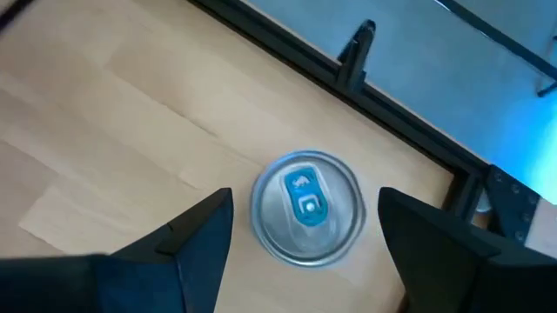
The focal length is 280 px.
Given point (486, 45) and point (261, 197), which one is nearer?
point (261, 197)

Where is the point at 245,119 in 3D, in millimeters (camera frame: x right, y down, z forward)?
(-30, -33, 263)

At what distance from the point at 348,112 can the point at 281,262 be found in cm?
15.6

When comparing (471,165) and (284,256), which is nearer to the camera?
(284,256)

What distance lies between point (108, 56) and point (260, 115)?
0.14 metres

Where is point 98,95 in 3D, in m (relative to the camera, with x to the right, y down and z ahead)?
(-0.155, -0.052, 0.243)

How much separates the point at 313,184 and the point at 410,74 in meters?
1.33

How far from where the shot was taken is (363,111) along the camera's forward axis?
284 mm

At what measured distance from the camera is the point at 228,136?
25.8cm

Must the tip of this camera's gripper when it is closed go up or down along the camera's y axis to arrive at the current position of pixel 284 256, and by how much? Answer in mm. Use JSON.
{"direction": "down", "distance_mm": 69}

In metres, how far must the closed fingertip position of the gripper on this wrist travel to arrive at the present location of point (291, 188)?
0.15

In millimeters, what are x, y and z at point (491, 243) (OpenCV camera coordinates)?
(49, 20, 65)

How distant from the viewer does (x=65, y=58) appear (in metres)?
0.24

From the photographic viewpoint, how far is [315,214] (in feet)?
0.84

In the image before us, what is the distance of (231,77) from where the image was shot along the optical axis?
10.57 inches

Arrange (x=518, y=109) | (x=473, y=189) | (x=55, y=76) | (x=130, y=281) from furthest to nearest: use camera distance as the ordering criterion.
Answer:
(x=518, y=109) → (x=473, y=189) → (x=55, y=76) → (x=130, y=281)

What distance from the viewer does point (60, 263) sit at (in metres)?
0.04

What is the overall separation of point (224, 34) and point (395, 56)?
130.7 cm

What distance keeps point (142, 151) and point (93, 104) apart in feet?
0.19

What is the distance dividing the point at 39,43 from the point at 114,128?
9.9 centimetres

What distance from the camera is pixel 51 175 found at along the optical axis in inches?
8.87

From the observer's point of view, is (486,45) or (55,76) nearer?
(55,76)

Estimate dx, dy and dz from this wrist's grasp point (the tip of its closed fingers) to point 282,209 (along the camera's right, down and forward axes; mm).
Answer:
(-7, 30, 144)

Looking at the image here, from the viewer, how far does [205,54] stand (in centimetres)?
26.8

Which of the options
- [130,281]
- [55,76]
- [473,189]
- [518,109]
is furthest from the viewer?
[518,109]

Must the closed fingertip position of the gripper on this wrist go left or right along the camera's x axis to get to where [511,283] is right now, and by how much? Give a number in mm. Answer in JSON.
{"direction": "right", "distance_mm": 33}

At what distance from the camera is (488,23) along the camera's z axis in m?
1.52
